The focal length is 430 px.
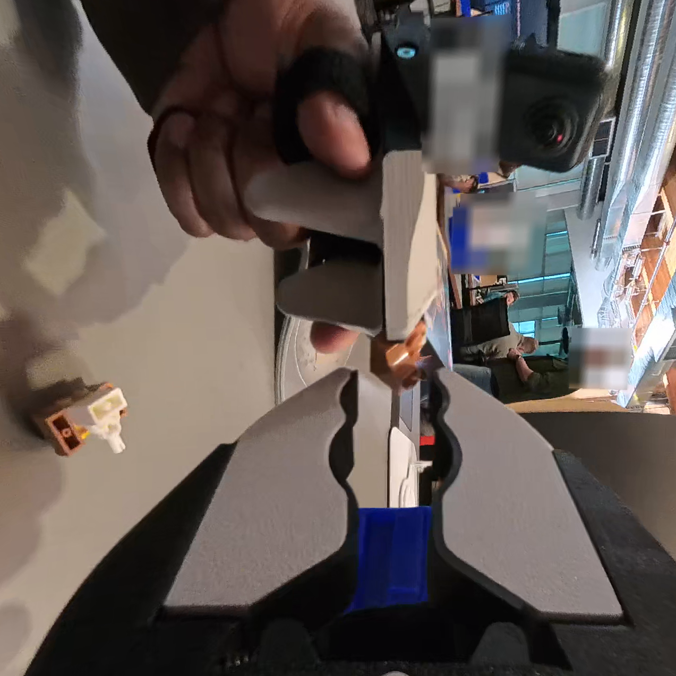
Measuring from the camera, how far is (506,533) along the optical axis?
67 mm

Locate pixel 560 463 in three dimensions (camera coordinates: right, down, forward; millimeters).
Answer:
(48, 27, 83)

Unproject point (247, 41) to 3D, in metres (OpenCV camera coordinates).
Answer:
(-0.032, -0.107, 0.185)

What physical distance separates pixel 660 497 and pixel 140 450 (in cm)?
72.7

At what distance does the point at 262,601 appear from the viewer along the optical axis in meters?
0.060

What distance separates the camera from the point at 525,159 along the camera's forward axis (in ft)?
0.704

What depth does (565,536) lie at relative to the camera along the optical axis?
2.59 inches

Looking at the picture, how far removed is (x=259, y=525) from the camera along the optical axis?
0.073 meters

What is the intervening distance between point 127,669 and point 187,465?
197 millimetres

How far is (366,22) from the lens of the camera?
13.835ft

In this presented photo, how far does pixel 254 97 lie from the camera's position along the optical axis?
0.190 m

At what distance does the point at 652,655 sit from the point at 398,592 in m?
0.270

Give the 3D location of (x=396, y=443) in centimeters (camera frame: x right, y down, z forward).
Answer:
(8.9, 16.3, 61.7)

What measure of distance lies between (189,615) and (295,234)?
0.154m

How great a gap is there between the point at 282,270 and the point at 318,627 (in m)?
0.327

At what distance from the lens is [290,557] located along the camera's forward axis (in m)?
0.067

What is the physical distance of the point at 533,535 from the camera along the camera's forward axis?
0.066 metres
